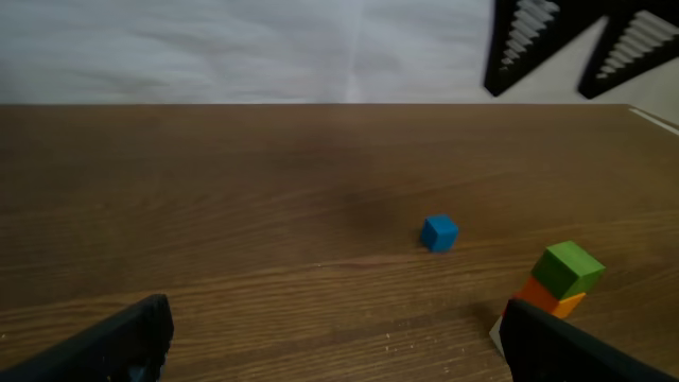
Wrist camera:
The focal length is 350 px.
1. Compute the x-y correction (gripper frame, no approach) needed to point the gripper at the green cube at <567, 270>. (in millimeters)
It's 149 millimeters right and 74 millimeters down.
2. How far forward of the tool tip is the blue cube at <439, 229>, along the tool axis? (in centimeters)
Looks like 23.7 centimeters.
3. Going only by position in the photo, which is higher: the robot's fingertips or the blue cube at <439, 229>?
The blue cube at <439, 229> is higher in the photo.
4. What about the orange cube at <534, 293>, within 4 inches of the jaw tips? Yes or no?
No.
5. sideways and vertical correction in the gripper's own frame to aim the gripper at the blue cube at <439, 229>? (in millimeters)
It's 96 millimeters right and 120 millimeters down in the gripper's frame.
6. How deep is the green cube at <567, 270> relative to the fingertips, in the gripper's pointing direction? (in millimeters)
About 120 millimeters, forward only.
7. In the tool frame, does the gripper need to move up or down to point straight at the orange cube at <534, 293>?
Shift down.
